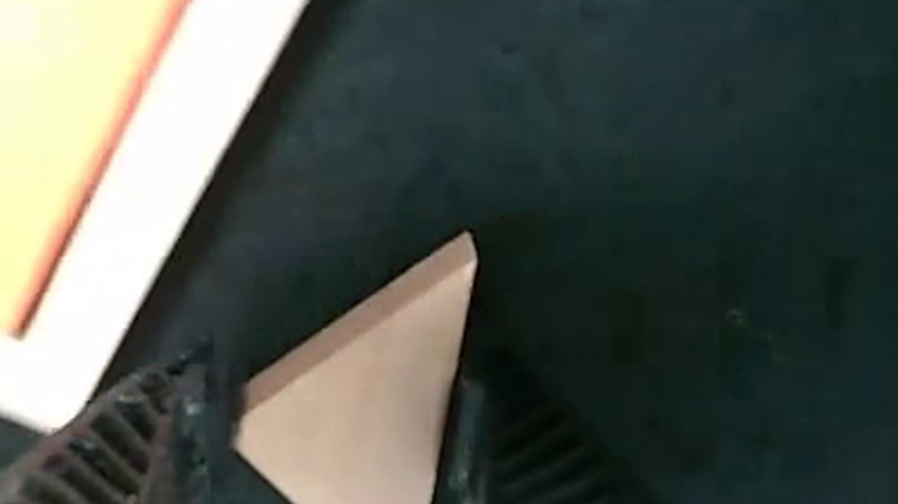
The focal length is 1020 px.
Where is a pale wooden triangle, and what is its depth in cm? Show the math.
Location: (345, 419)
Edges: (247, 386), (444, 423)
Size in the image = sqrt((444 - 247)^2 + (423 - 386)^2) = 200 px
Real size: about 2.6 cm
Distance from the camera = focal length * real size / size in the image = 1020 * 2.6 / 200 = 13.3 cm
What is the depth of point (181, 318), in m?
0.134
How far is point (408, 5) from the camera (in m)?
0.115
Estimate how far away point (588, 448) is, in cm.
11.0
